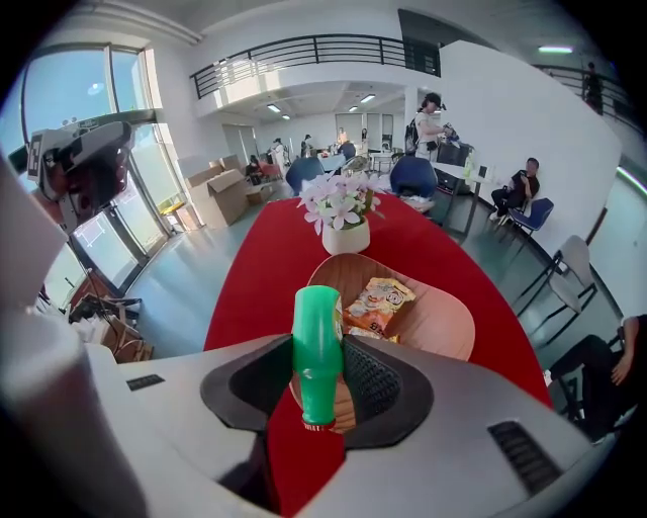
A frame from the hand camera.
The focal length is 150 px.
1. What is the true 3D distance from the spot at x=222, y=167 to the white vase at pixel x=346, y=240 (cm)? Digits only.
341.1
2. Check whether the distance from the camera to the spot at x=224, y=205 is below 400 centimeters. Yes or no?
yes
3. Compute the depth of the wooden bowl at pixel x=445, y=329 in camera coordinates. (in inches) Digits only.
6.7
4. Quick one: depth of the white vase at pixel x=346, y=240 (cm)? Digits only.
36.0
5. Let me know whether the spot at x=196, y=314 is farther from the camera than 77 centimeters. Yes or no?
yes
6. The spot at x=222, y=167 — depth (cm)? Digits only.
245.9
